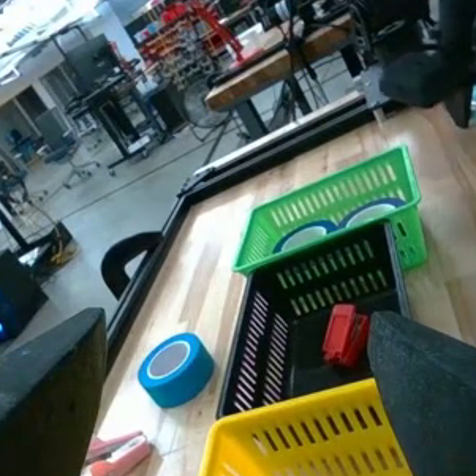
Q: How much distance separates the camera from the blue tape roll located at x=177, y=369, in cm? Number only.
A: 40.7
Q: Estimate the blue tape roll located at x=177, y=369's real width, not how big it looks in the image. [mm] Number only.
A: 58
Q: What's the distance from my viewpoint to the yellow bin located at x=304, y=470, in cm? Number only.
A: 27.2
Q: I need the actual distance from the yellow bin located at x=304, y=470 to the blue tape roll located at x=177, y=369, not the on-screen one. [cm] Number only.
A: 15.5
